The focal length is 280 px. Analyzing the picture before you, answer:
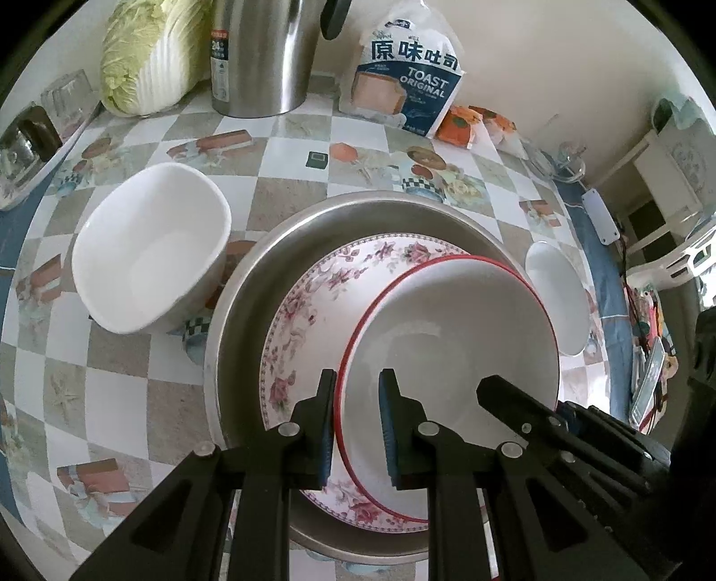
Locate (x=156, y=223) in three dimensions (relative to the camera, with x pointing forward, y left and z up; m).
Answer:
(0.168, 0.158, 0.066)

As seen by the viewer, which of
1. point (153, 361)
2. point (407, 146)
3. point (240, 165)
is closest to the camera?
point (153, 361)

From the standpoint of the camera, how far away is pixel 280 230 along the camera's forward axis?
14.2 centimetres

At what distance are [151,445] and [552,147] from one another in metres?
0.636

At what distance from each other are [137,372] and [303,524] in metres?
0.153

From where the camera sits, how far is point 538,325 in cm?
11.7

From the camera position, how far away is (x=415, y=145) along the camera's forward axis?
0.291 m

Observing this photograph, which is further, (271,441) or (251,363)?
(251,363)

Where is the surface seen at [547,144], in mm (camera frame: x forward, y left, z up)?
(326, -328, 281)

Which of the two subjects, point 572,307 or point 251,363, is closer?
point 251,363

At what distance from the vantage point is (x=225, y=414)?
111 millimetres

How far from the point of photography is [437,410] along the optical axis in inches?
5.88

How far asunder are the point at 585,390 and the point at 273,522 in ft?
1.243

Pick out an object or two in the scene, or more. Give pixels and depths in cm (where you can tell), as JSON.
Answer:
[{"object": "floral plate", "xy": [313, 295], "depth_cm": 14.9}, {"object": "toast bag", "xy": [403, 76], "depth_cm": 21.7}, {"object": "steel thermos jug", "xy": [263, 54]}, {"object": "cabbage", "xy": [143, 54]}, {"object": "wide steel basin", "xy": [358, 201], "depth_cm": 16.1}, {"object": "tray", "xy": [51, 165]}]

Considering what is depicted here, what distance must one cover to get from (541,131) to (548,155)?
4.6cm

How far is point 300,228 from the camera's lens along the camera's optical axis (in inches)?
5.81

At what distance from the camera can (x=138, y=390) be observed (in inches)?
5.68

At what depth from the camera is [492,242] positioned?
18.4 cm
